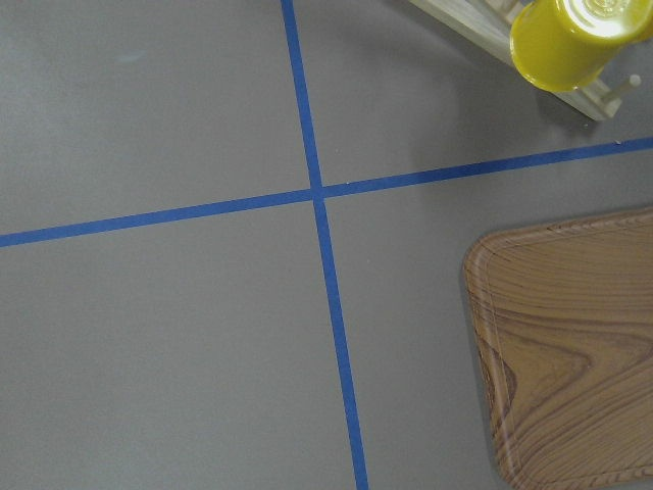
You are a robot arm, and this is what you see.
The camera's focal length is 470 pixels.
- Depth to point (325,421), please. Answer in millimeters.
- approximately 387 millimeters
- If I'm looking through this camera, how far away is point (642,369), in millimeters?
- approximately 379 millimeters
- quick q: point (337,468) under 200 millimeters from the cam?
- nope
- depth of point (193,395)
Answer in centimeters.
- approximately 38.6 centimeters
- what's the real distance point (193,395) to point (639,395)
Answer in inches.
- approximately 14.1 inches
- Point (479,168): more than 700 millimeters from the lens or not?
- nope
